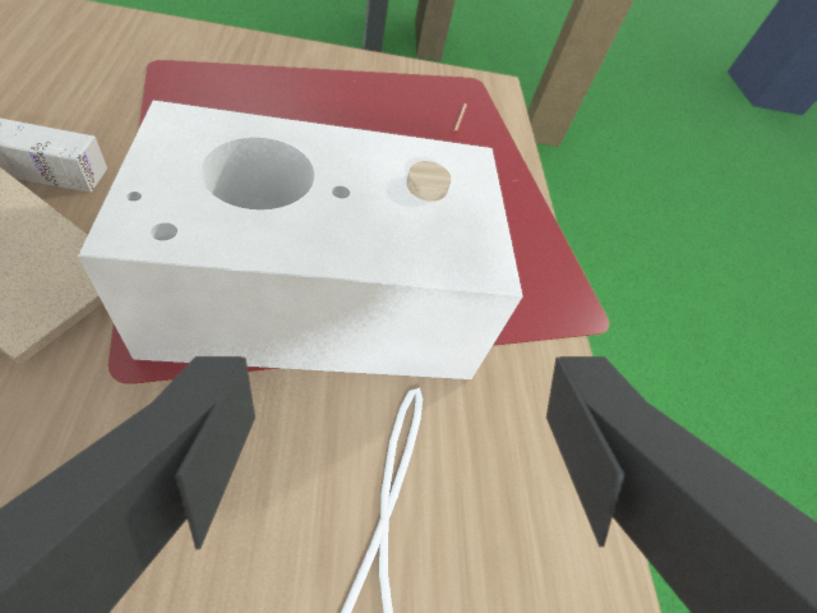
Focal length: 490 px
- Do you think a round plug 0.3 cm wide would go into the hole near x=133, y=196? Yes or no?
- Yes
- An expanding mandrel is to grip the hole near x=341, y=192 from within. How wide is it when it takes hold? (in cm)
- ~0.9 cm
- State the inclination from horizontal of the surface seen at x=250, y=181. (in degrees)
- ~90°
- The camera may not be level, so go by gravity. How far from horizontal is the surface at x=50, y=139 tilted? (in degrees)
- ~0°
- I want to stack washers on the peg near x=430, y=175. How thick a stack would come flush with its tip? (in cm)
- ~0.7 cm
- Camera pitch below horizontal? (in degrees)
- ~53°
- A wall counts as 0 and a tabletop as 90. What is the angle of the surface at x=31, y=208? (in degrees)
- ~77°
